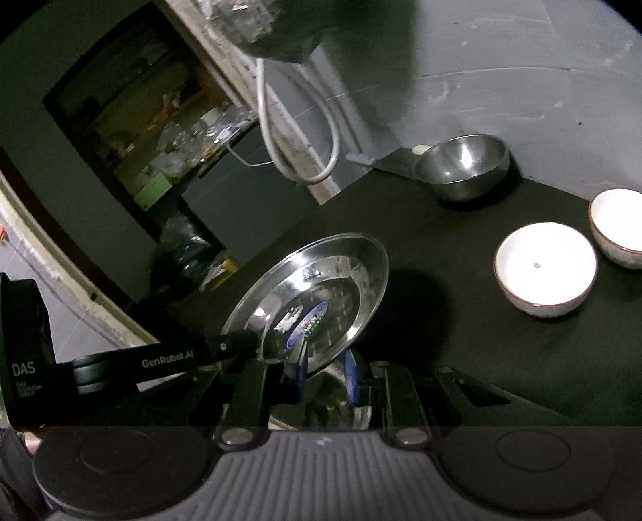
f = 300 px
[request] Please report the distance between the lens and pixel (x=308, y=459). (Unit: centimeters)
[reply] 4.8 cm.
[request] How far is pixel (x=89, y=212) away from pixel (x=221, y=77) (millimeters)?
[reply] 1130 mm.
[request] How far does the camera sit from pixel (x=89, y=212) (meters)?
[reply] 1.335 m.
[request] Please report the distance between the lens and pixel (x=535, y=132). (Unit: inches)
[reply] 8.8 in.
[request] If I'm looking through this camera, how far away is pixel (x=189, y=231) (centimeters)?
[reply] 157.2 cm.
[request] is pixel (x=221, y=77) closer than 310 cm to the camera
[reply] Yes.
